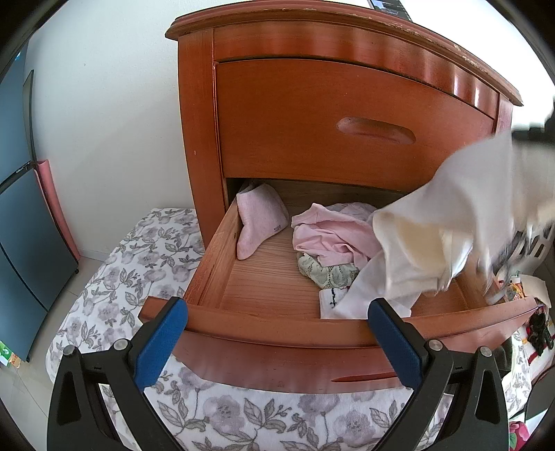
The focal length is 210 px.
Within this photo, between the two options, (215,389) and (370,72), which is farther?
(215,389)

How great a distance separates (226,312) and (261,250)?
188 millimetres

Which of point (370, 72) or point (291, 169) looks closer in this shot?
point (370, 72)

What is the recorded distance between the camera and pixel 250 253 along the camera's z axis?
0.283m

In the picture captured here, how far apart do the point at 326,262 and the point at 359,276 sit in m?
0.043

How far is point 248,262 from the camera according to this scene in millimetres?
283

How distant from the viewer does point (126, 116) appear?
0.551 meters

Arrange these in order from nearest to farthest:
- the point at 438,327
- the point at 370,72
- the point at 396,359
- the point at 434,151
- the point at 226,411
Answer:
1. the point at 396,359
2. the point at 438,327
3. the point at 370,72
4. the point at 434,151
5. the point at 226,411

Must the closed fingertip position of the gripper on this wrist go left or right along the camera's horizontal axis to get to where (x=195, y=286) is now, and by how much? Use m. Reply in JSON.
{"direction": "left", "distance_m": 0.069}

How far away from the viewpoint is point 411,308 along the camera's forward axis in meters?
0.219

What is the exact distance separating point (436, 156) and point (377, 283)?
7.26 inches

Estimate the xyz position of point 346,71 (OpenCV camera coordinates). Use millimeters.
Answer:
(75, -178, 166)

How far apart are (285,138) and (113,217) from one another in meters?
1.050

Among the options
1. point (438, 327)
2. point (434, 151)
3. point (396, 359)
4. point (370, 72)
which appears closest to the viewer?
point (396, 359)

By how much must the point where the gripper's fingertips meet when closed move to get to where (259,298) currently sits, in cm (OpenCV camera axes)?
(-1.9, 3.4, 10.8)

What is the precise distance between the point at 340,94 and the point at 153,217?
2.425ft

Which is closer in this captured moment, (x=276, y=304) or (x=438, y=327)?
(x=438, y=327)

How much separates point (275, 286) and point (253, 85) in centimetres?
23.5

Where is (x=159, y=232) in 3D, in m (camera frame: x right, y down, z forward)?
(-0.386, -0.019, 0.625)

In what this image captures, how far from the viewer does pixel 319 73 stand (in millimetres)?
173

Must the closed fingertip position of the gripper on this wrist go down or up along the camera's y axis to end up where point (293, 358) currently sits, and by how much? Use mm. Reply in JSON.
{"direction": "down", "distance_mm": 38}

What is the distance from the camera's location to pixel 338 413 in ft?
0.812

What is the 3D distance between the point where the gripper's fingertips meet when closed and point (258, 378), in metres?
0.091

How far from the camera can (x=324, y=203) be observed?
383 mm

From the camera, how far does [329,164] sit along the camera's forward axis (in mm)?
239

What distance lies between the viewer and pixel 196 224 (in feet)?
2.168

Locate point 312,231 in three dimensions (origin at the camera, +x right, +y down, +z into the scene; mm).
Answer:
(44, -8, 262)
